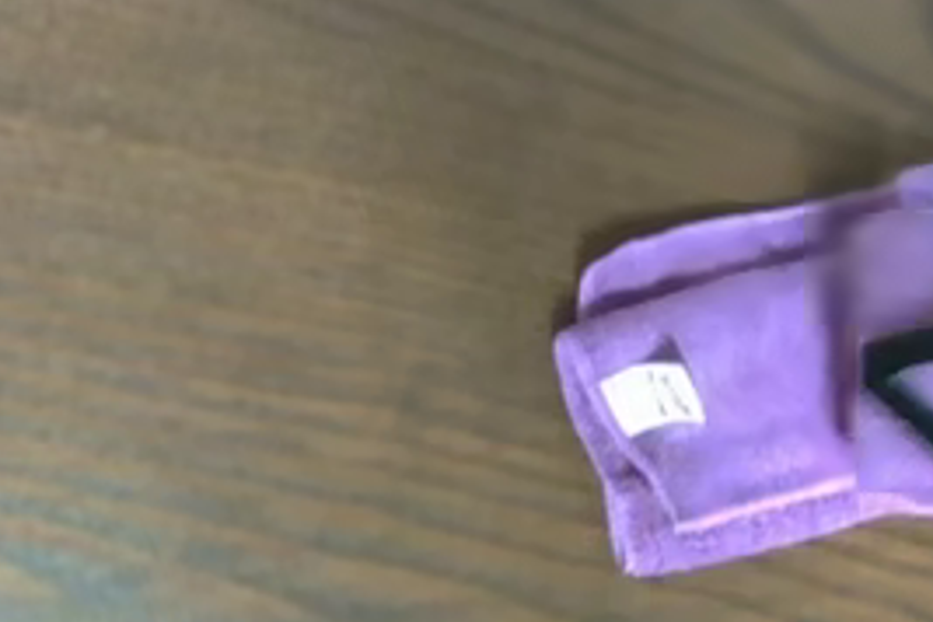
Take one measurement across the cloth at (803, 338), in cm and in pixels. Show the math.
Real size ≈ 11.8 cm
Edges: (772, 210), (850, 525)
Size in the image = √((850 - 772)² + (525 - 210)²) = 325 px
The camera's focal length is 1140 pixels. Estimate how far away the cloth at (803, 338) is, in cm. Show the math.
Distance from the camera = focal length · real size / size in the image = 1140 · 11.8 / 325 = 41.4 cm
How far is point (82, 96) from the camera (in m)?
0.350
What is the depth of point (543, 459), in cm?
38.5
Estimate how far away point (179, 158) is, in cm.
35.8
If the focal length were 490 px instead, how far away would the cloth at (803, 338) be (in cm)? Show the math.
Distance from the camera = focal length · real size / size in the image = 490 · 11.8 / 325 = 17.8 cm
